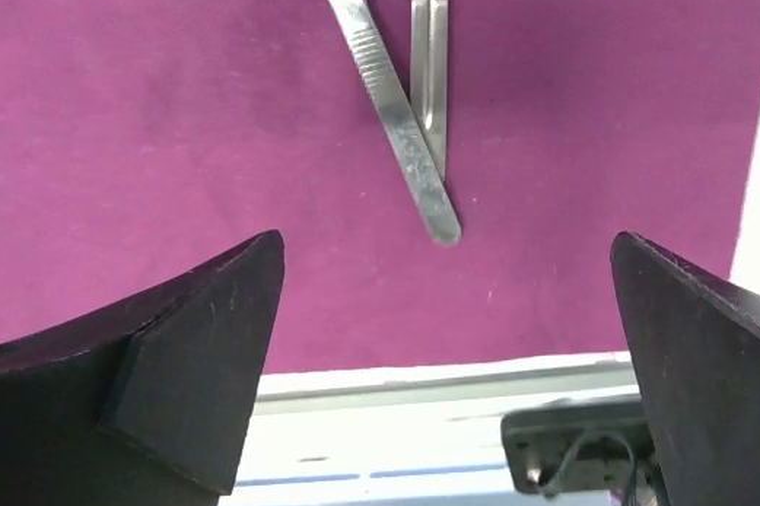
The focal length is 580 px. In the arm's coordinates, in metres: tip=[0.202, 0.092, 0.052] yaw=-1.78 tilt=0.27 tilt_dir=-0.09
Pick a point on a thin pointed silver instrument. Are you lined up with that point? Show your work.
Thin pointed silver instrument: pixel (358, 26)
Where the gripper would land: (452, 155)
Error right in the picture ≈ -0.027 m
Error up in the picture ≈ 0.043 m
Picture right, in the arm's axes = (cos(yaw), sin(yaw)) = (cos(-1.78), sin(-1.78)) = (-0.208, -0.978)
Picture up, in the arm's axes = (-sin(yaw), cos(yaw)) = (0.978, -0.208)
Move = error right * picture right + error up * picture up = -0.027 * (-0.208, -0.978) + 0.043 * (0.978, -0.208) = (0.048, 0.017) m
Goal = tip + move = (0.202, 0.092) + (0.048, 0.017) = (0.250, 0.109) m
Length of the move = sqrt(0.048^2 + 0.017^2) = 0.051 m
Lined up (within 0.02 m)? 0.051 >= 0.02, so no
